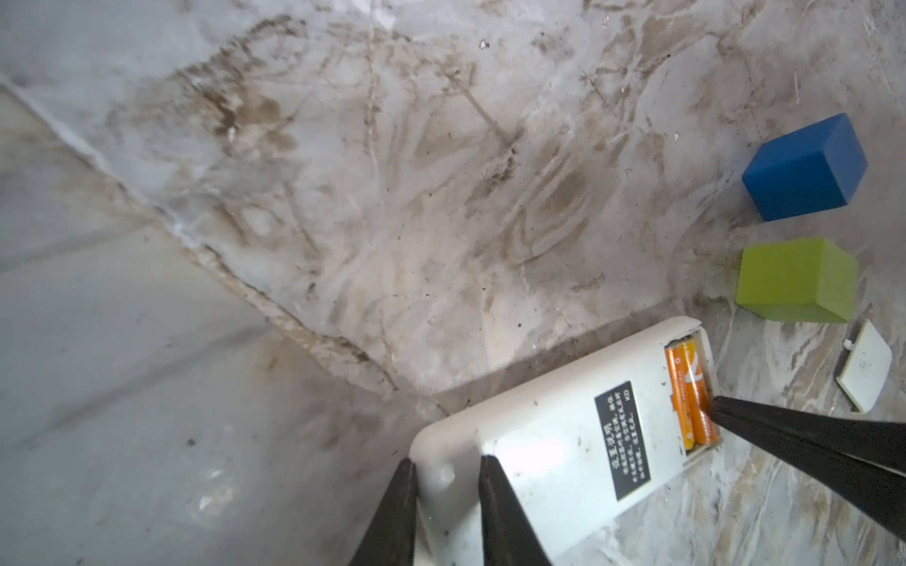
<question>To separate the blue cube near [803, 169] from the remote control near [549, 441] by inserting the gripper between them, on which side of the blue cube near [803, 169] does it enter in the image, left or right?
[A] right
[B] left</question>
<answer>[B] left</answer>
<question>Reading the objects left to right like words in a sentence, does the remote control near [549, 441] come after or before the blue cube near [803, 169]?
[A] before
[B] after</question>
<answer>[A] before</answer>
<question>To set a sponge in the opposite half of the image from the green cube near [796, 279], should the robot put it in the right or left half?
[A] left
[B] right</question>
<answer>[A] left</answer>
<question>If the robot collected items in top-down order as shown in the photo, which of the green cube near [796, 279] or the remote control near [549, 441] would be collected later?
[A] the green cube
[B] the remote control</question>
<answer>[B] the remote control</answer>
<question>A puck slides from the green cube near [796, 279] horizontally toward the left border of the image. Will it go over the image's central vertical line?
[A] no
[B] yes</question>
<answer>[B] yes</answer>
